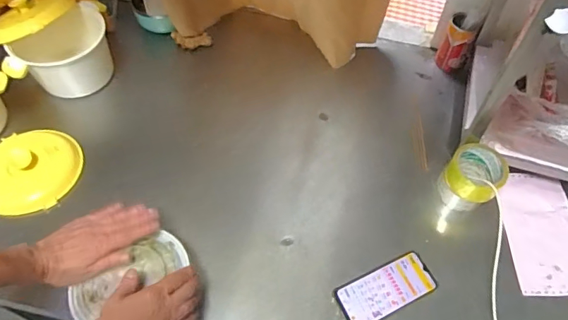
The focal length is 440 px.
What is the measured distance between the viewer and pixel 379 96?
0.953 m

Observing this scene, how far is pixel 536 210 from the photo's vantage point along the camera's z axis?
0.798 meters

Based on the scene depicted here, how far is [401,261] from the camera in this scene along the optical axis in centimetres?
73.5

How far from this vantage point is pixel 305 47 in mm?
1041

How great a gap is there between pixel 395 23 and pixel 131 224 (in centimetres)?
78.6

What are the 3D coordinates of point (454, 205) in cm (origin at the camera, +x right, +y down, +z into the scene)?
(31.2, 8.3, 78.7)

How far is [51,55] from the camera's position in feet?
2.827

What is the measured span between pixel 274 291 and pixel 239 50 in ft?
1.852

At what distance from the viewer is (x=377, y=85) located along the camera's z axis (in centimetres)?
97.0

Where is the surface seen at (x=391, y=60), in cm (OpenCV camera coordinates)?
(25.2, -23.3, 101.3)

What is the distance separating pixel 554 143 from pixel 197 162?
64.4 centimetres

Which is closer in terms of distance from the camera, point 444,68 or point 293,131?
point 293,131

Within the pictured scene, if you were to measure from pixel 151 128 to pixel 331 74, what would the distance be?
39.9 centimetres

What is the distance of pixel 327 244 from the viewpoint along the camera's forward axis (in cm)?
76.6

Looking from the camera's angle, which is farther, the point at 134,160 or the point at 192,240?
the point at 134,160

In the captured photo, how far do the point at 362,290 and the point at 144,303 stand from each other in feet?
1.059

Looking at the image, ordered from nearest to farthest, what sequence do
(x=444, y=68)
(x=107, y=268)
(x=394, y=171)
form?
(x=107, y=268) → (x=394, y=171) → (x=444, y=68)

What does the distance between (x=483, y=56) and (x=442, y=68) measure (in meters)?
0.112

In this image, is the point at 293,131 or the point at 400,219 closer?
the point at 400,219

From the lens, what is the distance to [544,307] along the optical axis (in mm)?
730

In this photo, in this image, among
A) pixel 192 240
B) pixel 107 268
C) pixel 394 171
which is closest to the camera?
pixel 107 268

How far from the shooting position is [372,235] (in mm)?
783

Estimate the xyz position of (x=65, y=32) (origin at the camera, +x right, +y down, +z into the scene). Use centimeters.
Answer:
(-40.3, -23.8, 87.0)
